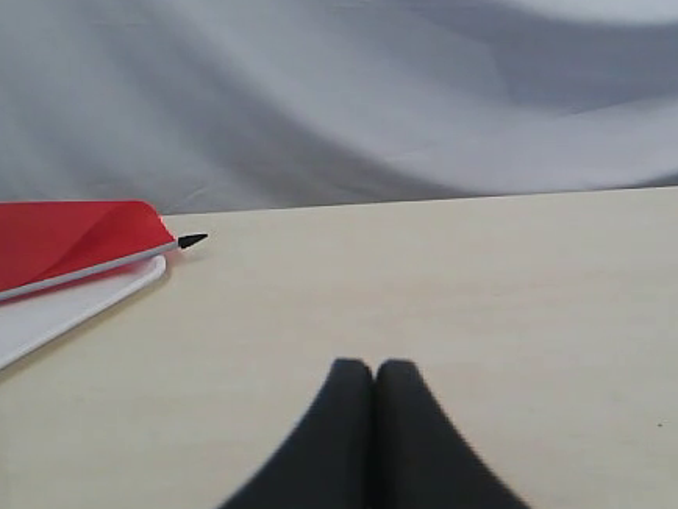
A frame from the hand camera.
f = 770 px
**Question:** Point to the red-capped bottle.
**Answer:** I can't tell, because I don't see any red-capped bottle.

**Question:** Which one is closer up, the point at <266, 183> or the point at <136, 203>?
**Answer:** the point at <136, 203>

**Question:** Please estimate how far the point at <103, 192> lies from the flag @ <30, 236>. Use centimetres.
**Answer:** around 60.0 cm

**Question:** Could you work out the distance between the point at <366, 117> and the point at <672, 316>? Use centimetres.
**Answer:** around 72.7 cm

